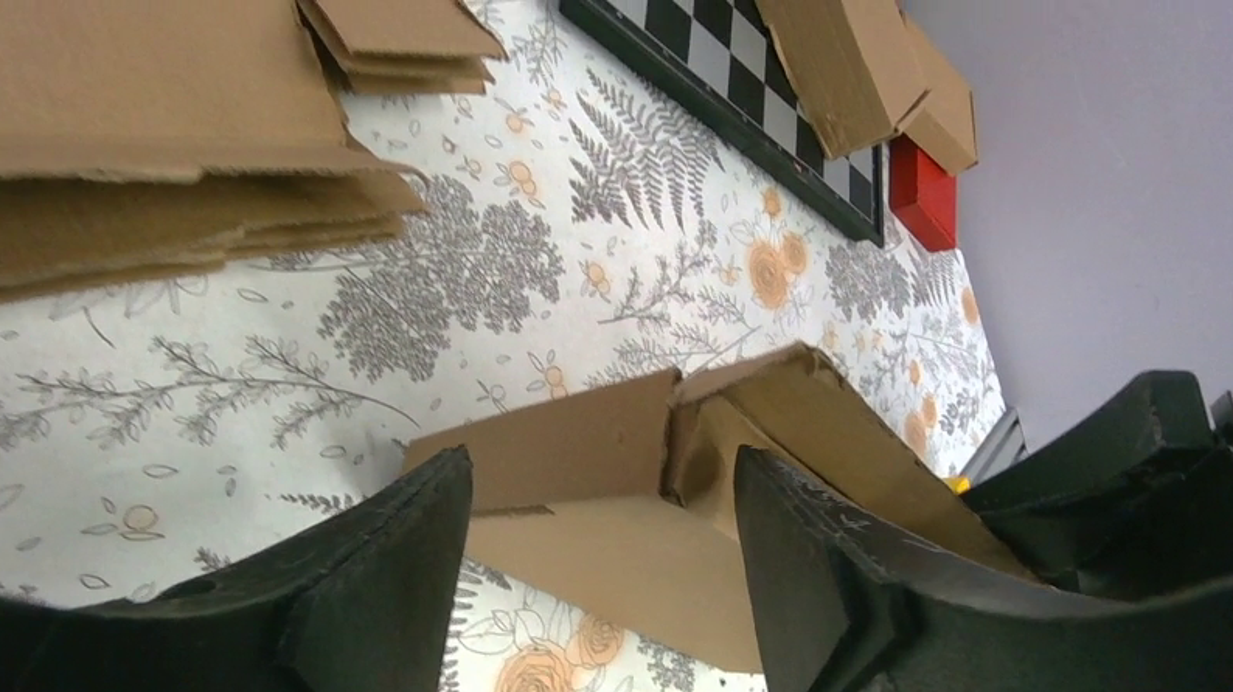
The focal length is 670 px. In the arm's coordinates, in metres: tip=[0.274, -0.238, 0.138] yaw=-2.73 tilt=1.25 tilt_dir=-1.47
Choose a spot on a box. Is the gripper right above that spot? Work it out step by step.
Box: pixel (601, 477)
Spot straight below the gripper: (532, 473)
Gap right in the picture ≈ 0.007 m
Gap up in the picture ≈ -0.002 m
Picture right, in the arm's axes = (cos(yaw), sin(yaw)) = (cos(-2.73), sin(-2.73)) = (-0.916, -0.400)
Picture up, in the arm's axes = (-sin(yaw), cos(yaw)) = (0.400, -0.916)
Move = gap right × picture right + gap up × picture up = 0.007 × (-0.916, -0.400) + (-0.002) × (0.400, -0.916) = (-0.007, -0.001) m
Target = tip + move = (0.274, -0.238) + (-0.007, -0.001) = (0.267, -0.239) m
Length of the move = √((-0.007)² + (-0.001)²) = 0.007 m
Lined up (within 0.02 m)? 0.007 < 0.02, so yes
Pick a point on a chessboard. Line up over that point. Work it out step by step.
Chessboard: pixel (693, 45)
Spot straight below the gripper: (532, 473)
Gap right in the picture ≈ 0.151 m
Gap up in the picture ≈ 0.264 m
Picture right, in the arm's axes = (cos(yaw), sin(yaw)) = (cos(-2.73), sin(-2.73)) = (-0.916, -0.400)
Picture up, in the arm's axes = (-sin(yaw), cos(yaw)) = (0.400, -0.916)
Move = gap right × picture right + gap up × picture up = 0.151 × (-0.916, -0.400) + 0.264 × (0.400, -0.916) = (-0.033, -0.302) m
Target = tip + move = (0.274, -0.238) + (-0.033, -0.302) = (0.241, -0.540) m
Length of the move = √((-0.033)² + (-0.302)²) = 0.304 m
Lined up before moving (within 0.02 m)? 0.304 ≥ 0.02, so no
